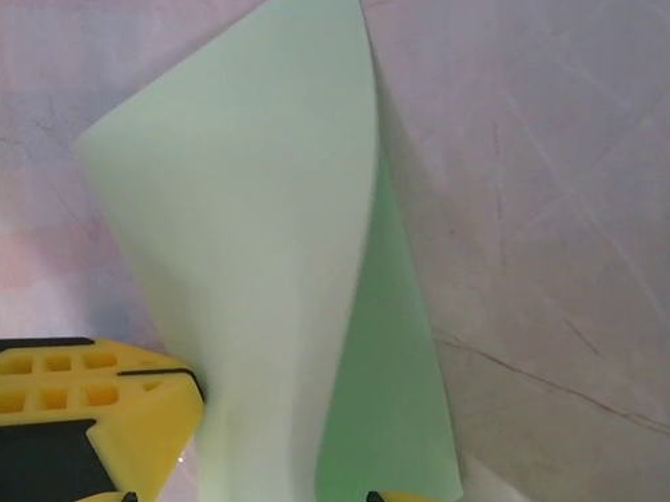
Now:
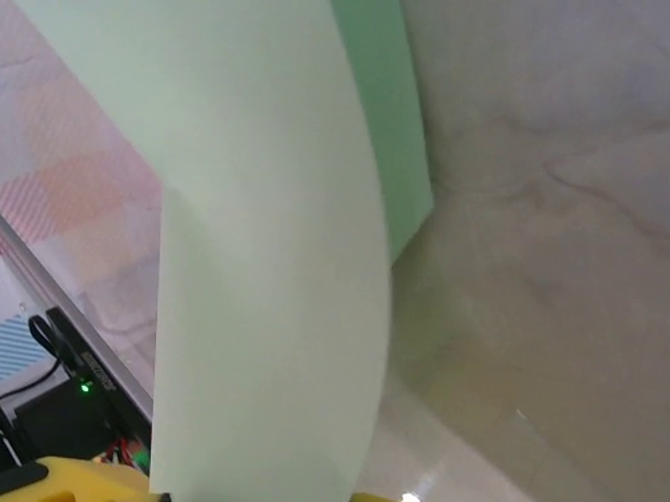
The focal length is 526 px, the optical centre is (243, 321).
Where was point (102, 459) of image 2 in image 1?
out of view
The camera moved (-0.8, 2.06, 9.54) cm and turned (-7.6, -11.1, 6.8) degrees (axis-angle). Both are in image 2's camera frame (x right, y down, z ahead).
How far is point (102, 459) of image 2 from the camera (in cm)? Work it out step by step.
Same point in image 1: out of view, so can't triangulate
Depth by eye ≈ 38.0 cm
